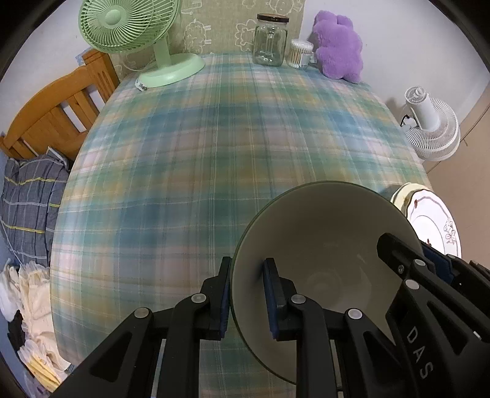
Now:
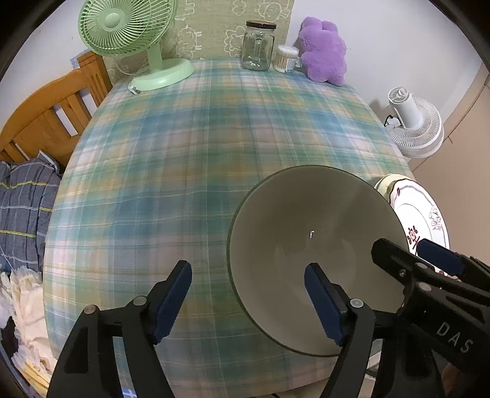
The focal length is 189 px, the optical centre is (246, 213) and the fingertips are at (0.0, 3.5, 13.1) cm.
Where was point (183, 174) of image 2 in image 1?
[190, 179]
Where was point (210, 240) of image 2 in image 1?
[217, 252]
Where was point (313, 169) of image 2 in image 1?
[330, 185]
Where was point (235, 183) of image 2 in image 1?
[245, 190]
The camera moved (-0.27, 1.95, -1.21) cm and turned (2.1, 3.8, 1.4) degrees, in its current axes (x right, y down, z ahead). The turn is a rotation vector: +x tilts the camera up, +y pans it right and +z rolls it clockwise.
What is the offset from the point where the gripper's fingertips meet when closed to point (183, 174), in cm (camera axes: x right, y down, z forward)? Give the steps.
In image 1: (190, 179)
Lens distortion: too large to triangulate
Depth ≈ 23.4 cm
Right of the camera ≈ -8.3 cm
Down from the camera ≈ -5.2 cm
Offset = (right, down, depth) - fingertips = (-8.3, -5.2, 23.4) - (0.0, 3.5, 13.1) = (-8.3, -8.7, 10.3) cm
Between the fingers? no
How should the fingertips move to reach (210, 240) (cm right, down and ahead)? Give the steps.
In image 1: (217, 252)
Lens distortion: small
Corrected for the turn = (217, 252) rotated by (-2.1, -3.8, -1.4) degrees = (205, 261)
Parallax in y = 261 - 240 = 21 px
Pixels from centre = 261 - 213 = 48 px
Depth = (focal length * move down - pixels from centre * move ahead) / parallax = (189 * 1.95 - 48 * (-1.21)) / 21 = (368.55 - (-58.08)) / 21 = 426.63 / 21 = 20.3 cm
Right of the camera ≈ -4.0 cm
Down from the camera ≈ 3.0 cm
Offset = (right, down, depth) - fingertips = (-4.0, 3.0, 20.3) - (0.0, 3.5, 13.1) = (-4.0, -0.5, 7.2) cm
Between the fingers? no
